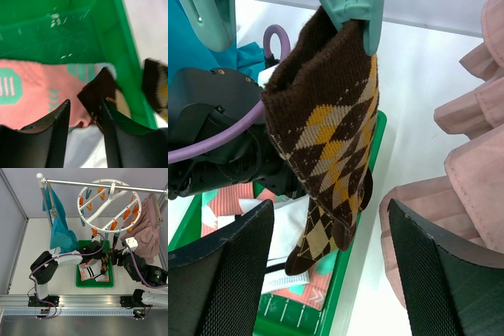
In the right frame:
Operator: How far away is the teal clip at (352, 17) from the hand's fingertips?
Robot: around 9 cm
